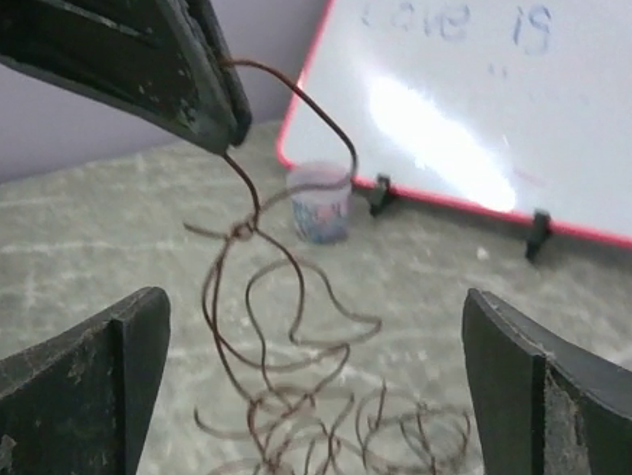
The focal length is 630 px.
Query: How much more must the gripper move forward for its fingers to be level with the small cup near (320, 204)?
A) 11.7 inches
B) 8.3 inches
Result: A
